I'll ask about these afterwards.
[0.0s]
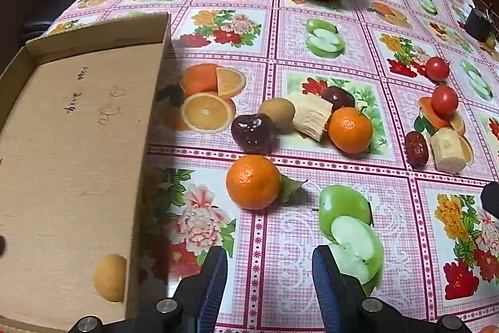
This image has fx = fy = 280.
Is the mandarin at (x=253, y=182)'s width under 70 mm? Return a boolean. True
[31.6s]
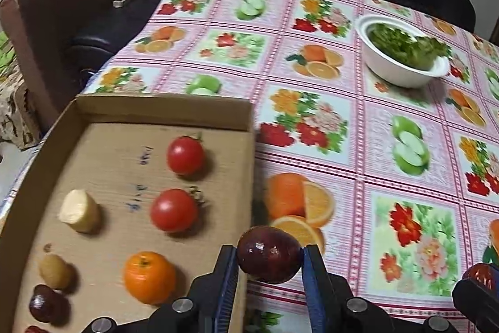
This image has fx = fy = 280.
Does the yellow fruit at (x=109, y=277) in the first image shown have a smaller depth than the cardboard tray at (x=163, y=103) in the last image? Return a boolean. True
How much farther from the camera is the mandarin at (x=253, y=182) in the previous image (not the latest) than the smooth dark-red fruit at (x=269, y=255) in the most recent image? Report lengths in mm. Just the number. 53
